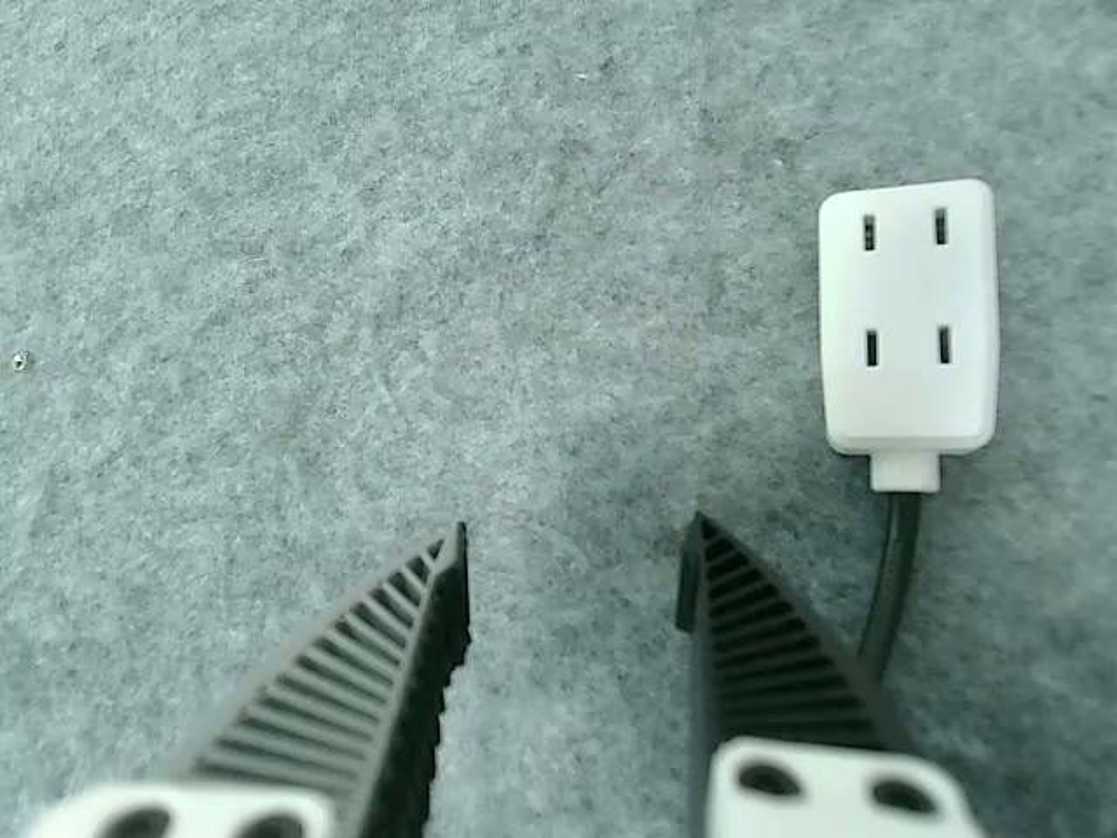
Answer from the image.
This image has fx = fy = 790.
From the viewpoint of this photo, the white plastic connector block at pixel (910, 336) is 5.6 inches away.
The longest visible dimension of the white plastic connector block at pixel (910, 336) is 2.2 inches.
